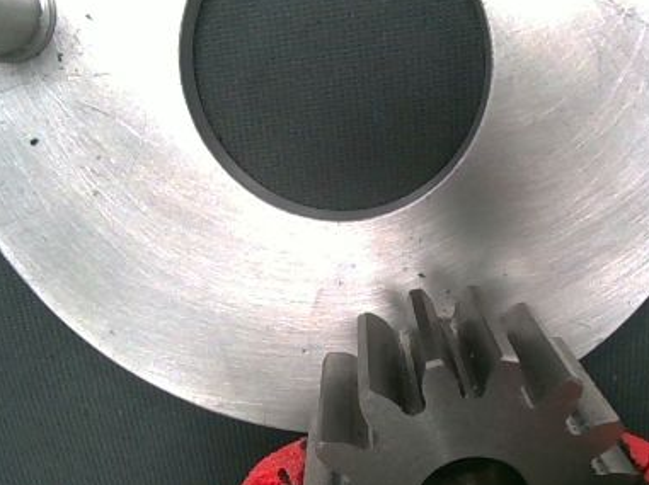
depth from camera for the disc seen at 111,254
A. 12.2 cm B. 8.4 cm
A.

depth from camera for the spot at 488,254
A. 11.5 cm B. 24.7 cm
A.

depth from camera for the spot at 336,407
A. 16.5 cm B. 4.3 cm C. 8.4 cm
C.

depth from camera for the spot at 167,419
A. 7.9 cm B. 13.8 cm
B.

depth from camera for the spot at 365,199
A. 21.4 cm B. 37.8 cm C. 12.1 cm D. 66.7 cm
C.

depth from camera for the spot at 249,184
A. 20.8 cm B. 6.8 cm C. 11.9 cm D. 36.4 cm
C.

